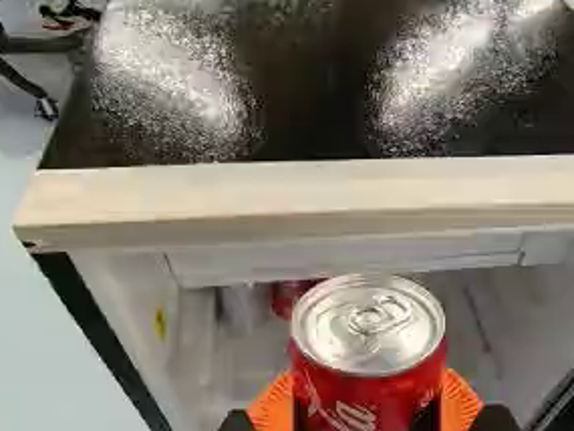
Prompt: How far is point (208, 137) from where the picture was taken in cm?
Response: 35 centimeters

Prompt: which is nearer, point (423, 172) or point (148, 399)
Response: point (423, 172)

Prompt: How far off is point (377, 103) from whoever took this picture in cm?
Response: 38 centimeters

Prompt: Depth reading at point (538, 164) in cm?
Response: 32 centimeters

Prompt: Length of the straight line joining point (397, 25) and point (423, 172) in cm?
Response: 22 centimeters

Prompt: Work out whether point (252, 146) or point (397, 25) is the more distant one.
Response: point (397, 25)

